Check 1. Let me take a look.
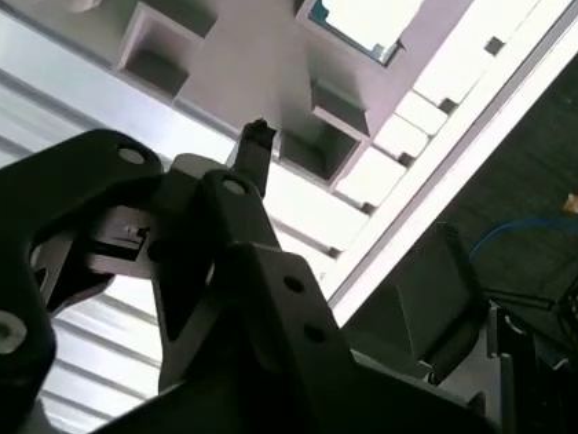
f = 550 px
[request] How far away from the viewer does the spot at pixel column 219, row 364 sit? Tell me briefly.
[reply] Maybe 0.079 m.
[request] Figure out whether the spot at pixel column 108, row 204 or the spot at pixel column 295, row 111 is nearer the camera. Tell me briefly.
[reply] The spot at pixel column 108, row 204, it seems.
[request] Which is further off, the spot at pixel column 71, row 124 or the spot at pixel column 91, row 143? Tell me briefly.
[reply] The spot at pixel column 71, row 124 is more distant.
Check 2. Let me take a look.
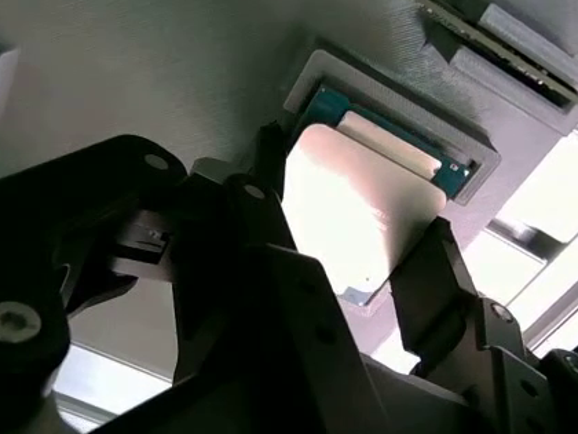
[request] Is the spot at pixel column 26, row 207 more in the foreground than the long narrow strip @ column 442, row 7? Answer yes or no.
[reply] yes
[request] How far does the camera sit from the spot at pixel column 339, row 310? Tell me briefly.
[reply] 0.087 m from the camera.
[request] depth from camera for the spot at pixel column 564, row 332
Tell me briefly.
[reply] I'd estimate 0.194 m.
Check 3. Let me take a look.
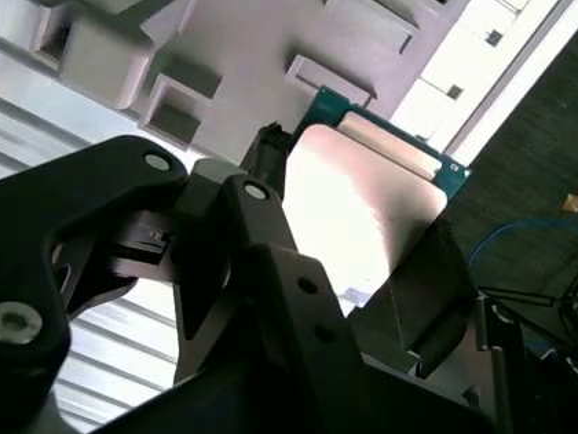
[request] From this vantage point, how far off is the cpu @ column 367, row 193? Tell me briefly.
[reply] 0.147 m.
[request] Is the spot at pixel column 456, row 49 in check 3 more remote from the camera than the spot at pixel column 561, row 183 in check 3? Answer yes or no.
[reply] no
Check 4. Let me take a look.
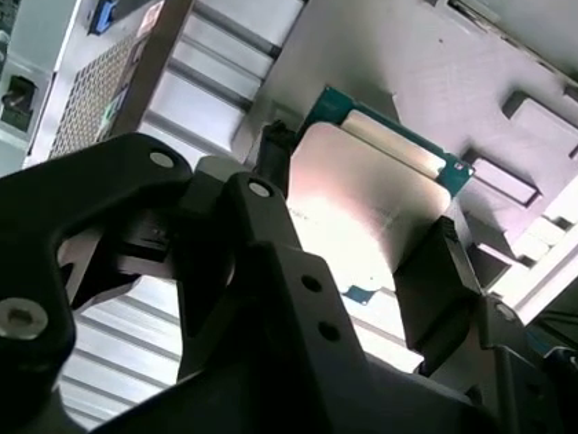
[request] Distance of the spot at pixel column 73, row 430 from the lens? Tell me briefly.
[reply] About 0.066 m.
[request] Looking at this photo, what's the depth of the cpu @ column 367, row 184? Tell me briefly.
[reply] The camera is 0.146 m from the cpu @ column 367, row 184.
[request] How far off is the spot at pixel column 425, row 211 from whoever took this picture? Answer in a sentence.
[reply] The spot at pixel column 425, row 211 sits about 0.149 m away.
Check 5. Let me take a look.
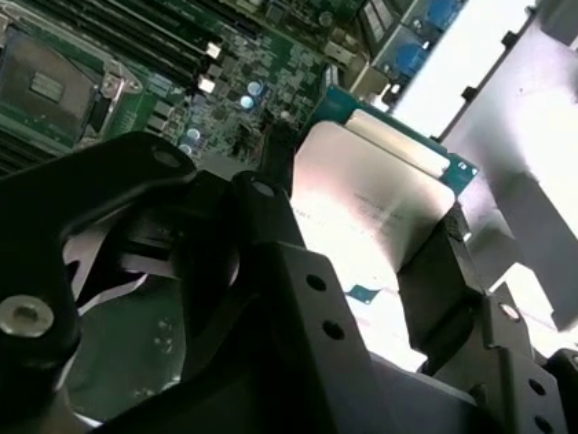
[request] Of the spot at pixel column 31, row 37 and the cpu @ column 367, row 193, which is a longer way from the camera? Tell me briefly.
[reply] It would be the spot at pixel column 31, row 37.
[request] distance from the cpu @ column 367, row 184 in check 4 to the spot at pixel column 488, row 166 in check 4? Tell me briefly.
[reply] approx 0.244 m
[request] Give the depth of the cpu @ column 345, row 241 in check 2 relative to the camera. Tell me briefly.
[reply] Close to 0.150 m.
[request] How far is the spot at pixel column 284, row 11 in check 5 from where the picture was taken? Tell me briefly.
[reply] I'd estimate 0.255 m.
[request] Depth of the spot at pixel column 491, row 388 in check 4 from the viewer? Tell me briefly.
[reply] Estimated at 0.091 m.
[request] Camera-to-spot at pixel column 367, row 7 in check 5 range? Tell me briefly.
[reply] I'd say 0.295 m.
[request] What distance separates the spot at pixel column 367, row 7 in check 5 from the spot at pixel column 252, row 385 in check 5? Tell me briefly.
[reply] ~0.263 m
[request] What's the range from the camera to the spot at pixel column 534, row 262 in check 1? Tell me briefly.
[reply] It's roughly 1.263 m from the lens.
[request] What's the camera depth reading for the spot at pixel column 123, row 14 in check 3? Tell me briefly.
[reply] Looks like 0.222 m.
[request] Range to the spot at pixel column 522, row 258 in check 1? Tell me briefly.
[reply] That's 1.258 m.
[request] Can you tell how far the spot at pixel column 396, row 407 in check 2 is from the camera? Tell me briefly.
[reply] Looks like 0.083 m.
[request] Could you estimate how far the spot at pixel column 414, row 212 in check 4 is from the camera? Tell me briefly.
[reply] 0.149 m or so.
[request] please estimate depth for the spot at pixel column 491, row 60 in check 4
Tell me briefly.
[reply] About 0.336 m from the camera.
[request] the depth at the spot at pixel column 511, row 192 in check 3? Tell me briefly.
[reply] About 1.290 m from the camera.
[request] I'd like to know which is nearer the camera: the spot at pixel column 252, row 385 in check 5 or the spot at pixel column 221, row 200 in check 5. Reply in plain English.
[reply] Should be the spot at pixel column 252, row 385 in check 5.
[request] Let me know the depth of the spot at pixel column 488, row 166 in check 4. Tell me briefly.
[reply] Somewhere near 0.361 m.
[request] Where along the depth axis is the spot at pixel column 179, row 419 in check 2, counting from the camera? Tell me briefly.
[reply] About 0.065 m from the camera.
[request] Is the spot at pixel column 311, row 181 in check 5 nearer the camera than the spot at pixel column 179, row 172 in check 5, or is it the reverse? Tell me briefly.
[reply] The spot at pixel column 179, row 172 in check 5.
